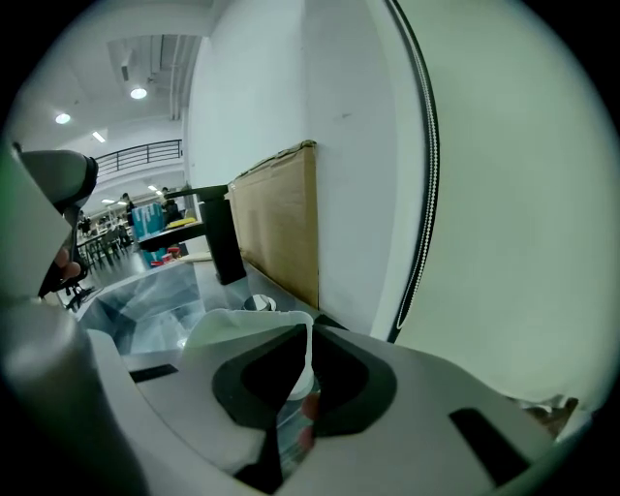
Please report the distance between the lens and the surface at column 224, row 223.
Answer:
Approx. 22.9 cm
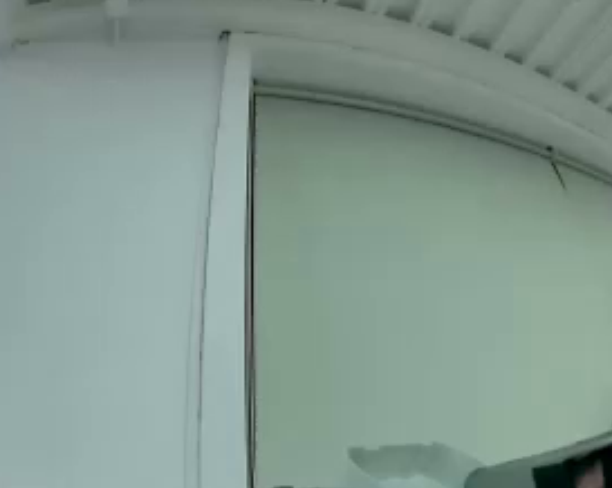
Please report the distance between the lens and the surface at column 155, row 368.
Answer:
Approx. 66.9 cm
